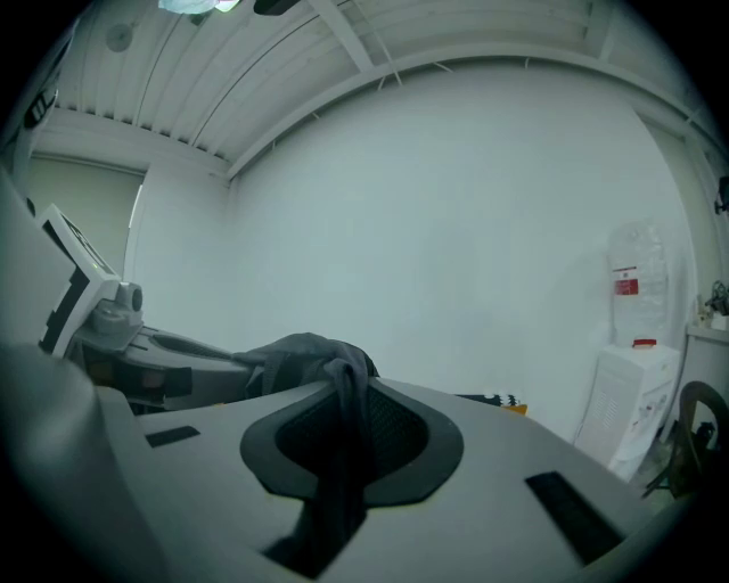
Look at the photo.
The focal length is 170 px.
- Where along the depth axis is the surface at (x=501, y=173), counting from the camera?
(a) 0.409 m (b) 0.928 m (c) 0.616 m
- (c)
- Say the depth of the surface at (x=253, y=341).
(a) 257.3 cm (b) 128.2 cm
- (b)
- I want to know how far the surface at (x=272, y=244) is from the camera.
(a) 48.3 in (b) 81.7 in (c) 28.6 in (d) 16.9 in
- (a)
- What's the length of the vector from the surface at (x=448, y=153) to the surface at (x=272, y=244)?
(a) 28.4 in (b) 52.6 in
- (b)
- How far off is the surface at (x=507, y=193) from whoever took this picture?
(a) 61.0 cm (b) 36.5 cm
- (a)
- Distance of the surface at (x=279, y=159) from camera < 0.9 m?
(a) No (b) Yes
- (a)
